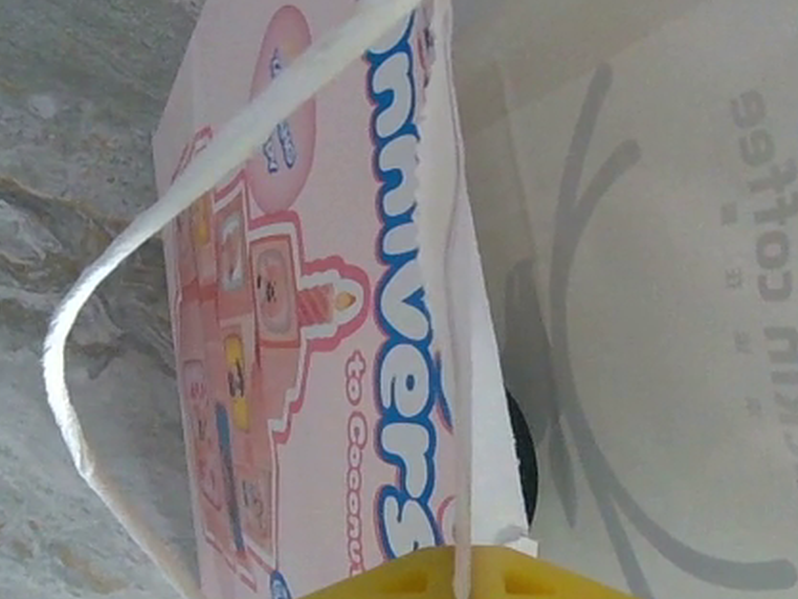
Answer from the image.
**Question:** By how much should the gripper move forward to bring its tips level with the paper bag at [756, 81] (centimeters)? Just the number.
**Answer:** 11.8

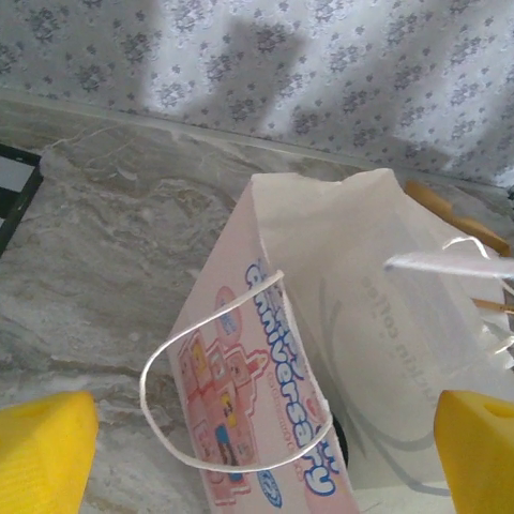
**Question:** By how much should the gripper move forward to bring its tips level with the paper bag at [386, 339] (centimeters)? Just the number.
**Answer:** 20.3

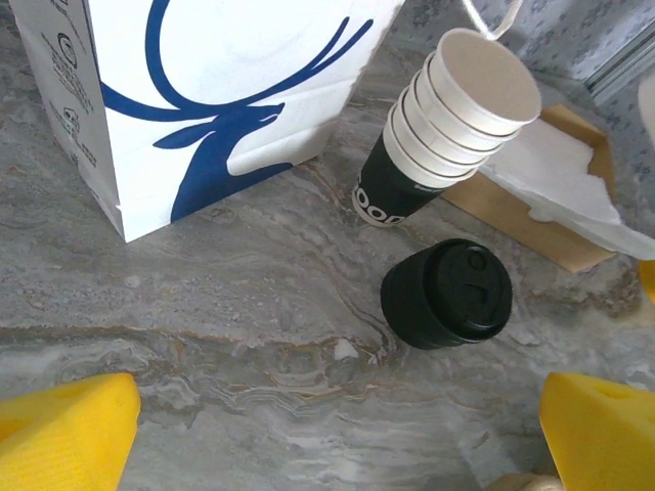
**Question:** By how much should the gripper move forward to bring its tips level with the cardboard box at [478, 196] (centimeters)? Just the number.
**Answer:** 35.8

